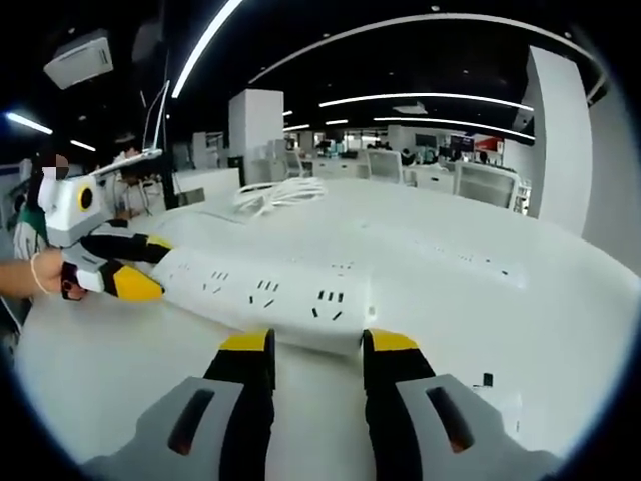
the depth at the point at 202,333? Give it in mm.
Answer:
139 millimeters
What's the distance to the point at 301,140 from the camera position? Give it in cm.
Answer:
481.0 centimeters
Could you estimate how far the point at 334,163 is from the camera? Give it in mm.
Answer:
2654 millimeters
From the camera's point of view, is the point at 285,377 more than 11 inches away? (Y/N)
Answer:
N
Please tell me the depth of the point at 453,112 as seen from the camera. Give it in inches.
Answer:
149.8 inches
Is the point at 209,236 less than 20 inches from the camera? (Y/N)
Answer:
Y
